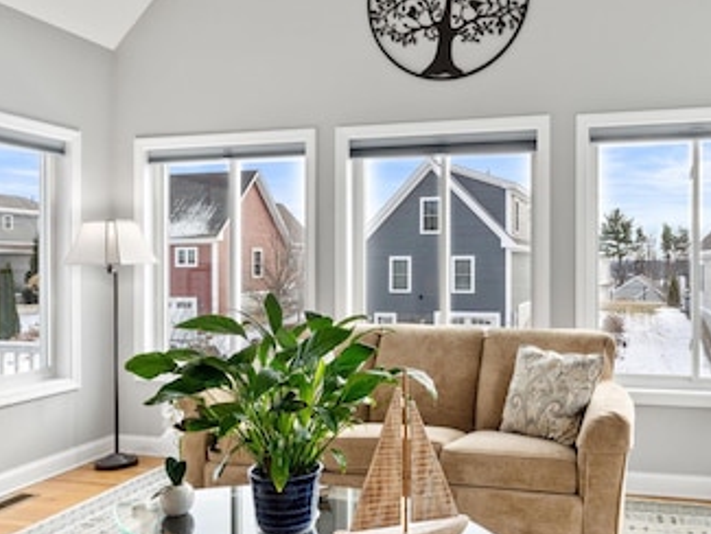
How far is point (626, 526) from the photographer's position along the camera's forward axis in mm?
3346

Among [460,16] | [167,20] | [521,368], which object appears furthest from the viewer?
[167,20]

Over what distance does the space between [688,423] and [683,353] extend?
0.38 m

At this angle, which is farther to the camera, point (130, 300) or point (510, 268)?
point (130, 300)

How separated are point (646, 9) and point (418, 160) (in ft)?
5.08

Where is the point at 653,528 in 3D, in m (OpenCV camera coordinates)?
(1.41, 1.23, 3.31)

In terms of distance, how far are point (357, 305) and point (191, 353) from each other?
239 centimetres

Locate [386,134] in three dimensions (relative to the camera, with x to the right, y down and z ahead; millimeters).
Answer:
(195, -790, 4320)

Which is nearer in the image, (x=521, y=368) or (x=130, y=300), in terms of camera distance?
(x=521, y=368)

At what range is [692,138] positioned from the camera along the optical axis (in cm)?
370

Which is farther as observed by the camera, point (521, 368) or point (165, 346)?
point (165, 346)

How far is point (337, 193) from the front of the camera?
14.7ft

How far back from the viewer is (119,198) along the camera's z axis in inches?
200

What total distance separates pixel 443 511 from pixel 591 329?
2099mm

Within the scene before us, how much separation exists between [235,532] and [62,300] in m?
2.96

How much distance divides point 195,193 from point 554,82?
8.16 ft

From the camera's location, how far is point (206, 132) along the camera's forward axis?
484 centimetres

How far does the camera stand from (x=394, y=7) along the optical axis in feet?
14.1

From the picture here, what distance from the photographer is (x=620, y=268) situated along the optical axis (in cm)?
394

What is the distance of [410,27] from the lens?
4274 millimetres

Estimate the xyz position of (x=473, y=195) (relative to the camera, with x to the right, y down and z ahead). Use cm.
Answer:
(72, -43, 428)

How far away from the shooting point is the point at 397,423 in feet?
6.91

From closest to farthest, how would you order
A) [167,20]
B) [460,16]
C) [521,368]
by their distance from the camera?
[521,368], [460,16], [167,20]
